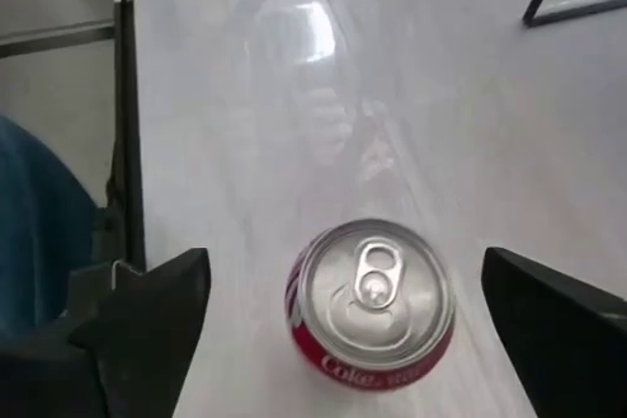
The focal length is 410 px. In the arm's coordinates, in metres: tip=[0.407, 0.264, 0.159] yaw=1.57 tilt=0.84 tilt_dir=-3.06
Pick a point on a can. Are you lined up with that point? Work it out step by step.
Can: pixel (369, 301)
Where the gripper would land if it went straight down: (349, 305)
Offset right in the picture ≈ 0.007 m
Offset up in the picture ≈ 0.002 m
Picture right, in the arm's axes = (cos(yaw), sin(yaw)) = (cos(1.57), sin(1.57)) = (0.001, 1.000)
Picture up, in the arm's axes = (-sin(yaw), cos(yaw)) = (-1.000, 0.001)
Move = offset right × picture right + offset up × picture up = 0.007 × (0.001, 1.000) + 0.002 × (-1.000, 0.001) = (-0.002, 0.007) m
Goal = tip + move = (0.407, 0.264) + (-0.002, 0.007) = (0.405, 0.271) m
Distance to move = √((-0.002)² + 0.007²) = 0.007 m
Lined up (within 0.02 m)? 0.007 < 0.02, so yes
